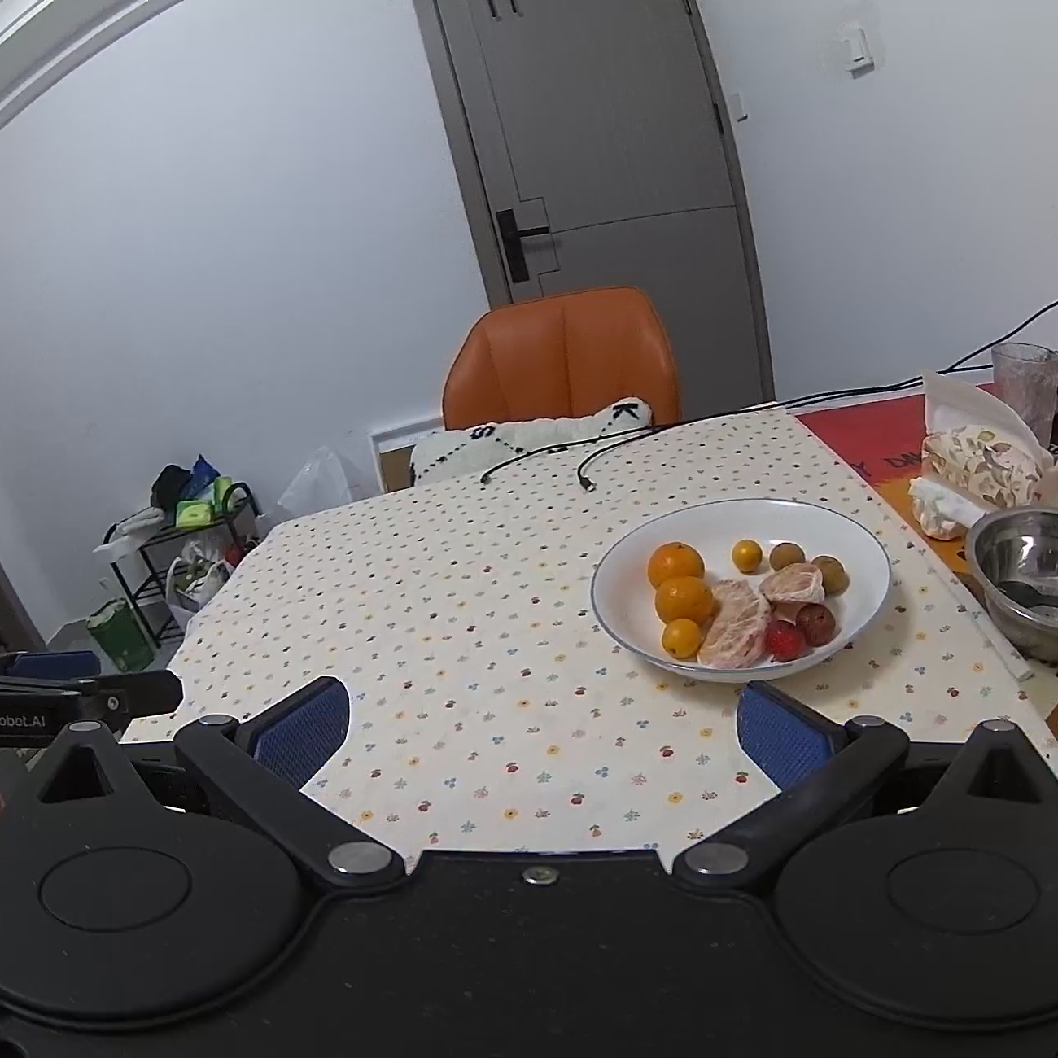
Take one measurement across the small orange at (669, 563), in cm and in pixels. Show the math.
Real size ~ 3.9 cm
Opposite edges: (647, 569), (700, 556)
Apparent size = sqrt((700 - 647)**2 + (569 - 556)**2) = 55 px
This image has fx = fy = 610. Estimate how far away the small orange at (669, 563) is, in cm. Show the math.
Depth = focal length * real size / apparent size = 610 * 3.9 / 55 = 43.3 cm
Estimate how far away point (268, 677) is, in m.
0.474
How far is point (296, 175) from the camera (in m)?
1.592
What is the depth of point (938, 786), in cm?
6.3
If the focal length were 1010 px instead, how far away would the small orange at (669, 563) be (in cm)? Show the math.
Depth = focal length * real size / apparent size = 1010 * 3.9 / 55 = 71.6 cm
